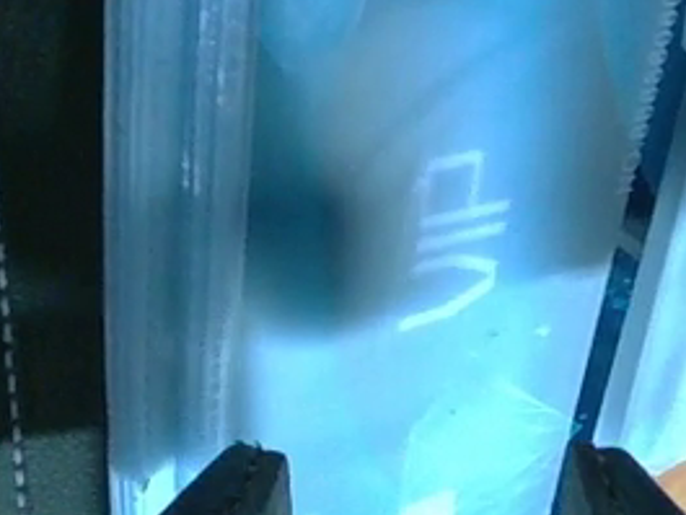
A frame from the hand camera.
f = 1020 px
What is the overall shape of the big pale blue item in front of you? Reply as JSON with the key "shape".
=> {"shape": "roughly rectangular"}
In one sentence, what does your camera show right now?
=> It's a close-up of a shiny, pale blue, see-through-looking surface with white markings, with a dark area on the left and two dark gripper tips at the bottom.
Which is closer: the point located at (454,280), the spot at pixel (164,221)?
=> the spot at pixel (164,221)
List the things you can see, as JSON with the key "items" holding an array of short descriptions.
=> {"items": ["pale blue plastic-looking item with white markings", "black area with a dashed light line", "two dark gripper tips", "pale strip at the right edge", "small orange-tan patch in the bottom right corner"]}
